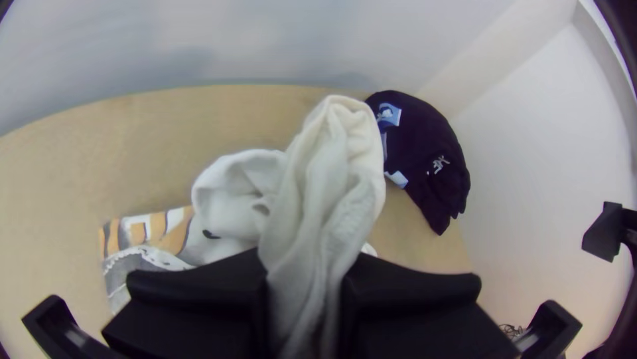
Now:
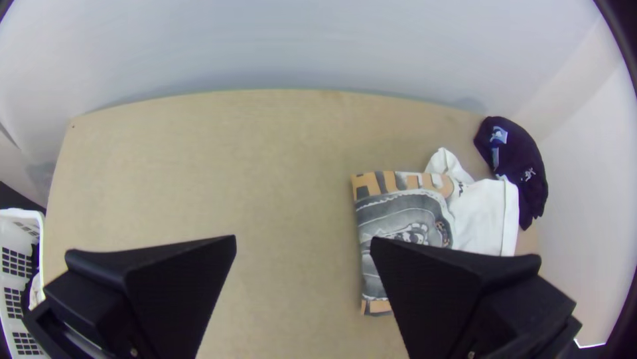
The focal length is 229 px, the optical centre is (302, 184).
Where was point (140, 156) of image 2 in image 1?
out of view
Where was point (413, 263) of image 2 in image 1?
on the gripper
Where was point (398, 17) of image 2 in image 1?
out of view
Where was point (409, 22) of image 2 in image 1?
out of view
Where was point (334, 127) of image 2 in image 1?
[110, 150]
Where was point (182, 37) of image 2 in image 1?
out of view
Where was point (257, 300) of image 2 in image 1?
out of view
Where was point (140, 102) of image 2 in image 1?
out of view
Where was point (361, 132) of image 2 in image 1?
[146, 149]
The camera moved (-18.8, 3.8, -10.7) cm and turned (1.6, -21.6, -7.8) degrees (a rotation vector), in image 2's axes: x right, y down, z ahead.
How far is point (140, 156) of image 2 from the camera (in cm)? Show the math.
Match in image 1: out of view, so can't triangulate
Estimated depth ≈ 30.6 cm
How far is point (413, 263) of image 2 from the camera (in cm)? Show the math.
Match in image 1: it moves with the camera, so can't triangulate
Estimated depth ≈ 6.9 cm
